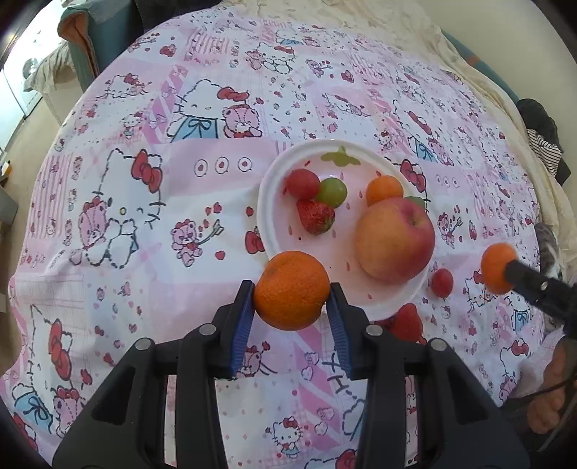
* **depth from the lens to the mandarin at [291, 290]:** 9.9 centimetres
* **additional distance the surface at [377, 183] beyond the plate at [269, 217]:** 3.0 centimetres
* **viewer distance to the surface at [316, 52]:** 34.7 centimetres
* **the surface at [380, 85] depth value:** 34.1 centimetres
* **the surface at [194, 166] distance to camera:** 20.2 centimetres
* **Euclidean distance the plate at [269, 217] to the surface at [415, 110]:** 37.2 centimetres
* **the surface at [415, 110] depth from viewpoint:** 33.6 centimetres
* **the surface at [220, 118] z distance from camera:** 21.7 centimetres
